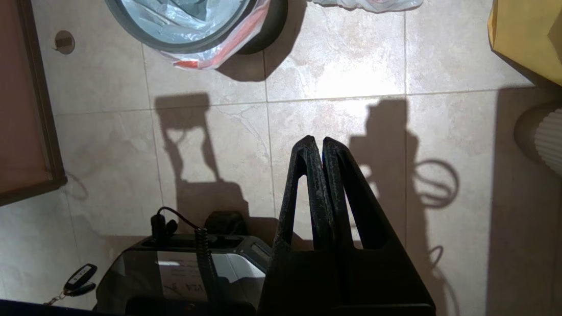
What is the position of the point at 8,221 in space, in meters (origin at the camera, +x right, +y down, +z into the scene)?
(-0.838, 0.196, 1.041)

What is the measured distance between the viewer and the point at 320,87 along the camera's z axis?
72.3cm

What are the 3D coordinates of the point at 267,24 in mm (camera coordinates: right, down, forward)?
(-26, -251, 623)

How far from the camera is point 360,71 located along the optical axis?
27.36 inches

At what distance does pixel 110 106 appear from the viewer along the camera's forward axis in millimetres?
872

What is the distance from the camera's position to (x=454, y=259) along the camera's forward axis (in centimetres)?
71.6

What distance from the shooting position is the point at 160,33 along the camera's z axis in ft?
1.654

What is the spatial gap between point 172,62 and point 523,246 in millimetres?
777

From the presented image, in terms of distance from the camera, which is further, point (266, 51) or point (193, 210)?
point (193, 210)

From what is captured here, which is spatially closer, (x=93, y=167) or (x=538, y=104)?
(x=538, y=104)

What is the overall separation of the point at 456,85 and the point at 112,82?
0.815 meters

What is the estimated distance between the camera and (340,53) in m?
0.699

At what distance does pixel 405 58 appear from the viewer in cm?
66.7

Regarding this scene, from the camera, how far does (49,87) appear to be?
35.77 inches

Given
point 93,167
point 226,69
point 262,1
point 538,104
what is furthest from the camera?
point 93,167

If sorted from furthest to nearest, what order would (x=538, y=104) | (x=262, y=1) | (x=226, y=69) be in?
1. (x=226, y=69)
2. (x=538, y=104)
3. (x=262, y=1)

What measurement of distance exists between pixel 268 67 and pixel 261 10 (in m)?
0.272

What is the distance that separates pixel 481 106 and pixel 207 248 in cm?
59.6

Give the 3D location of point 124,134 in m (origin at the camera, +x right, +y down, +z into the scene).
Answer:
(-0.409, -0.063, 0.876)

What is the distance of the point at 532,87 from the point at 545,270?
0.389 metres

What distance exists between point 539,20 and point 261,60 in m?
0.513

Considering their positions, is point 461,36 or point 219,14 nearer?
point 219,14

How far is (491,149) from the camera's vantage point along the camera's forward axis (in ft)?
2.153
